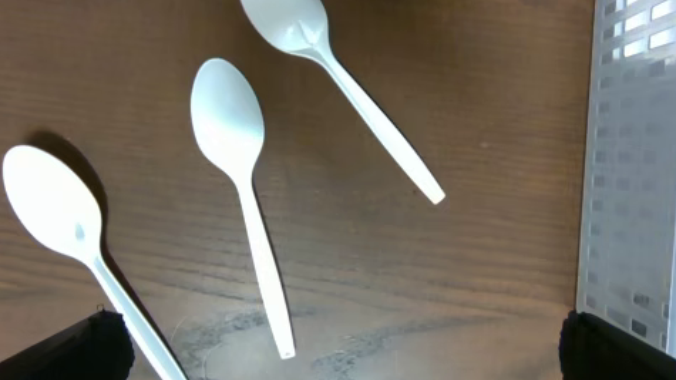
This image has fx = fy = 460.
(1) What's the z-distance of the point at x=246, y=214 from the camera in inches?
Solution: 10.0
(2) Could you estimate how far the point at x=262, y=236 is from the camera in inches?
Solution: 10.1
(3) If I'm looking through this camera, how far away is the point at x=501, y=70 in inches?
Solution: 10.2
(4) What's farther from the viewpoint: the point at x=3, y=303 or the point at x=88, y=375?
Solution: point at x=3, y=303
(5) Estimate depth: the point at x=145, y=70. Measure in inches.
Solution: 9.6
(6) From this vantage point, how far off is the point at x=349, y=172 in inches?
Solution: 10.1
